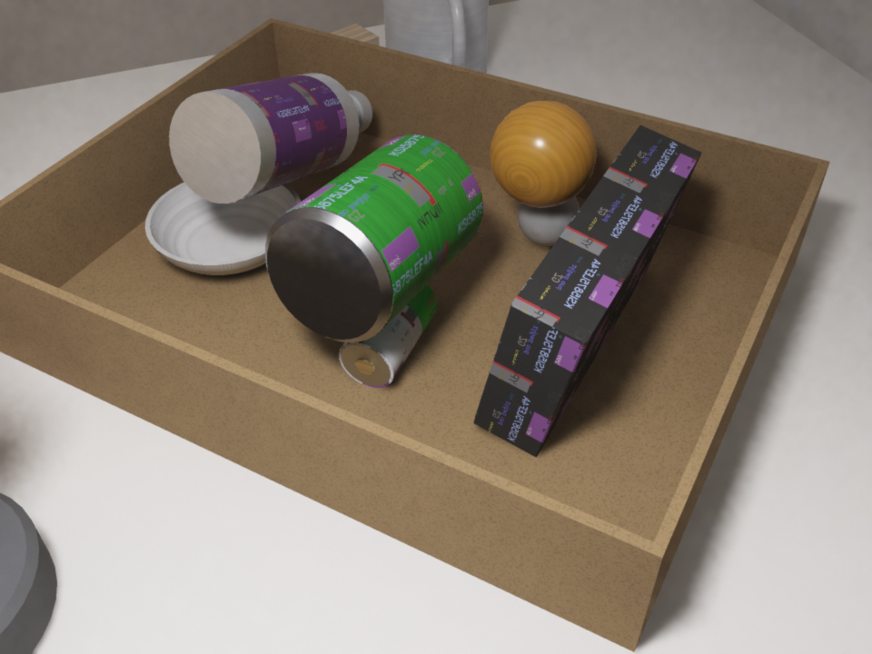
The bottle seen at x=264, y=134 has a depth from the camera of 51cm.
The depth of the box seen at x=582, y=290 is 42cm.
Seen from the camera, the surface at x=708, y=188 lies at a depth of 58cm.
In this photo, of the bowl seen at x=215, y=229 and the battery seen at x=389, y=343, the one closer to the camera is the battery.
Of the surface at x=499, y=68 and the surface at x=97, y=544, the one farther from the camera is the surface at x=499, y=68.
The vector from the surface at x=795, y=187 to the bottle seen at x=264, y=134 has a length of 31cm.
distance from the surface at x=74, y=55 to the battery seen at x=389, y=343 is roughly 72cm
Depth-wise, the surface at x=74, y=55 exceeds the surface at x=795, y=187 by 47cm.
